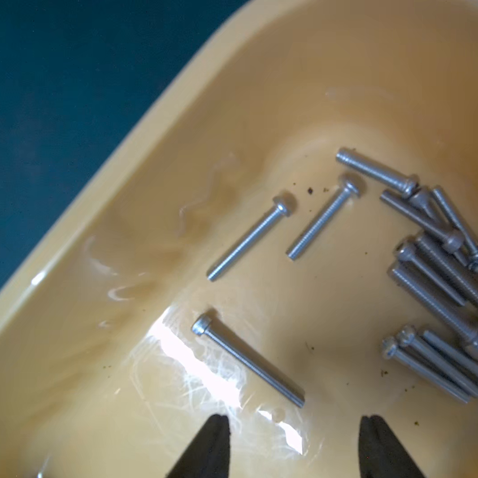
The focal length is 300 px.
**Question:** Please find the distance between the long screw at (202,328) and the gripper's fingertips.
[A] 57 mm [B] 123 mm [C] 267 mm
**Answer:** A

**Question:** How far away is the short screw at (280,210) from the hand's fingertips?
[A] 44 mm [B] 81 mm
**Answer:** B

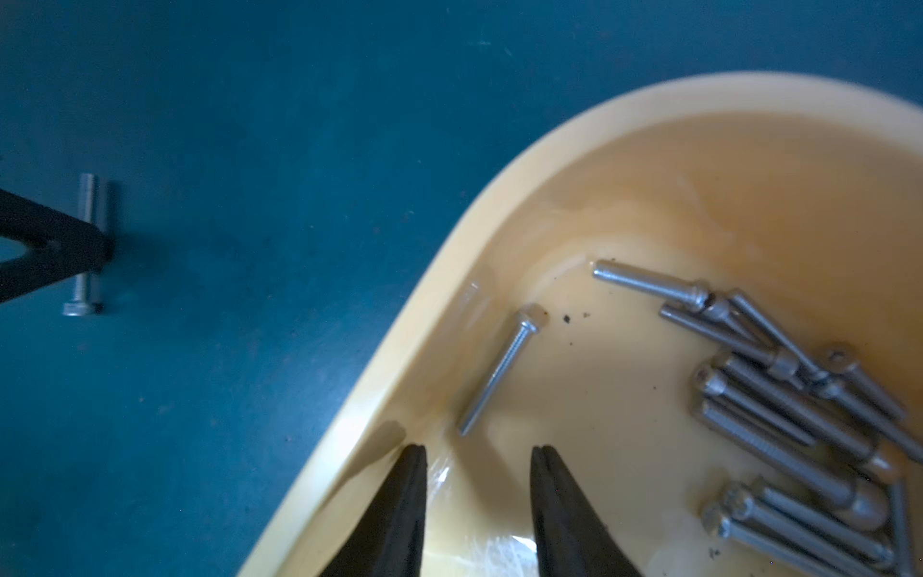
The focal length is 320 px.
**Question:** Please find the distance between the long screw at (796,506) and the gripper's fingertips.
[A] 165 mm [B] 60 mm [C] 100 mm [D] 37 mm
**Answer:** C

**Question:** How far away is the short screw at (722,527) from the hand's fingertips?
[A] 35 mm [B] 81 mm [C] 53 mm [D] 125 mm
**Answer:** B

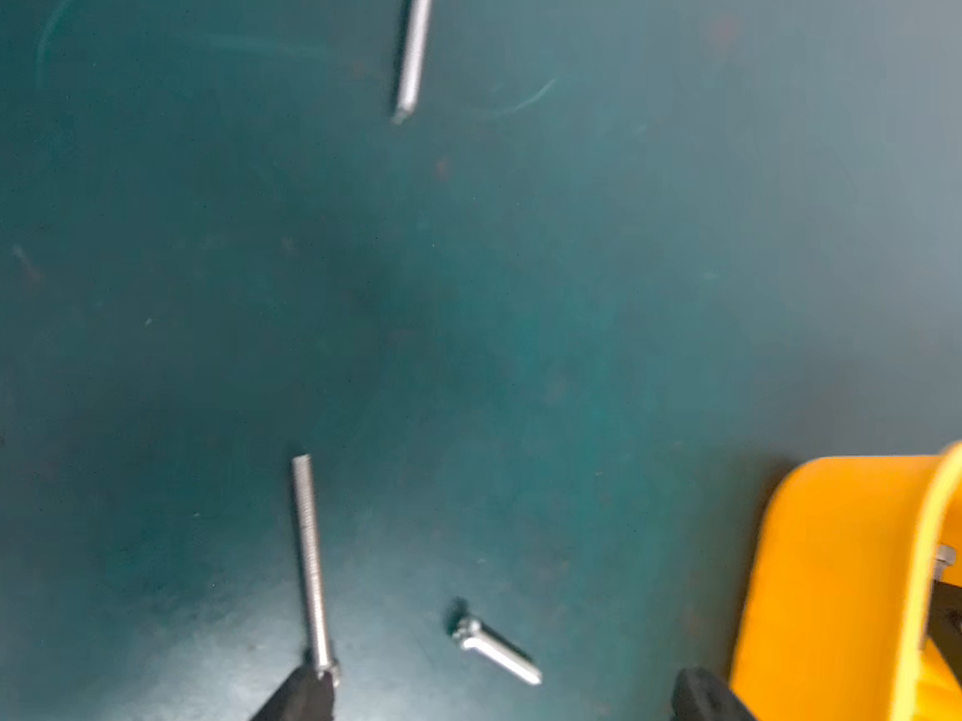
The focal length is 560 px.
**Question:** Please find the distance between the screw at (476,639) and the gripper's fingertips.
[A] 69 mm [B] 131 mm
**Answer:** A

